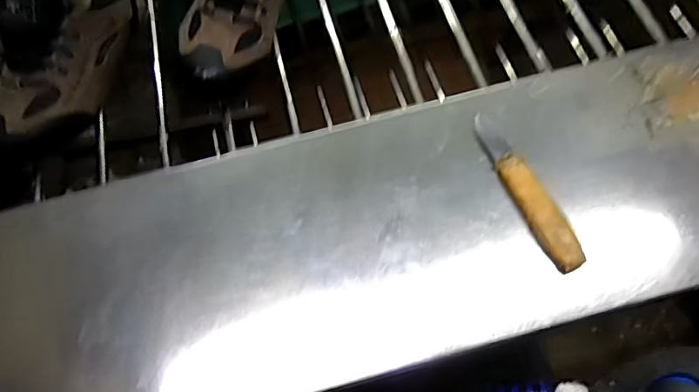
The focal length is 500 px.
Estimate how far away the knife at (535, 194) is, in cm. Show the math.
Edges: (478, 113), (573, 271)
Physical span across the view ~ 16.4 cm
Span in pixels = sqrt((573 - 478)**2 + (271 - 113)**2) = 184 px
Depth = focal length * physical span / span in pixels = 500 * 16.4 / 184 = 44.6 cm
